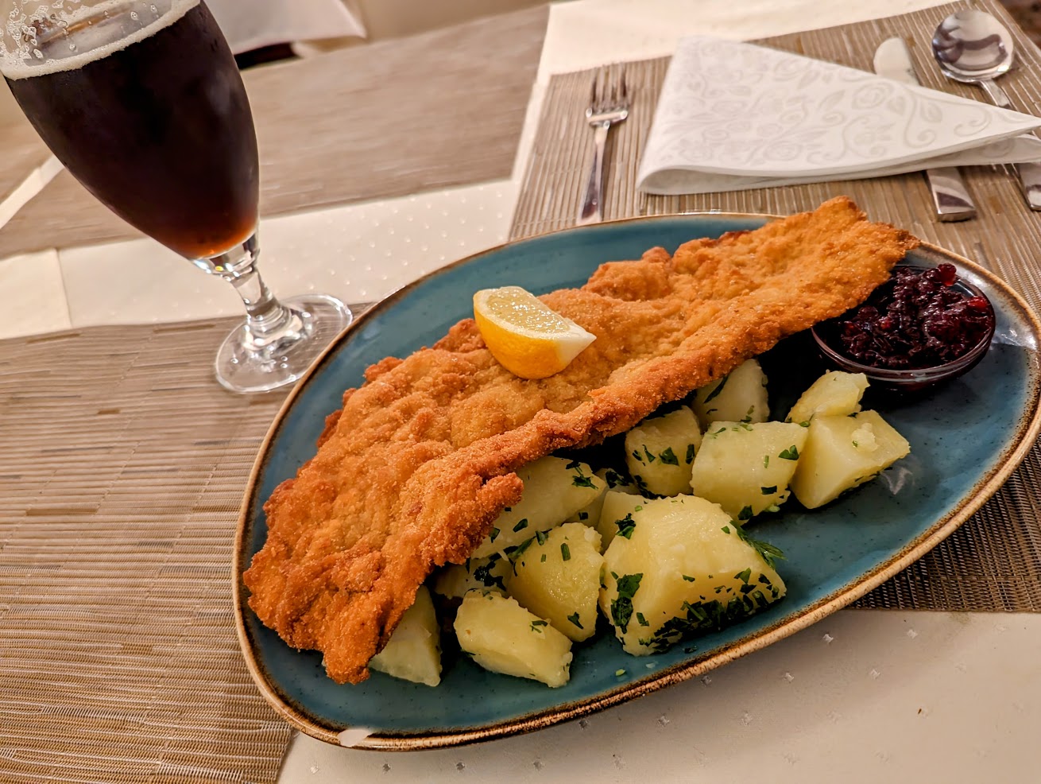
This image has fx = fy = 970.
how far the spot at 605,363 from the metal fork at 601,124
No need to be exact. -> about 25 cm
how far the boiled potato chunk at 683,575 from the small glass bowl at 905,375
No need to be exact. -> about 13 cm
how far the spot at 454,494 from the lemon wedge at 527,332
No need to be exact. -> about 9 cm
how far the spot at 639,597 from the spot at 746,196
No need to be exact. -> about 28 cm
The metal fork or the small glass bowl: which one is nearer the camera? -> the small glass bowl
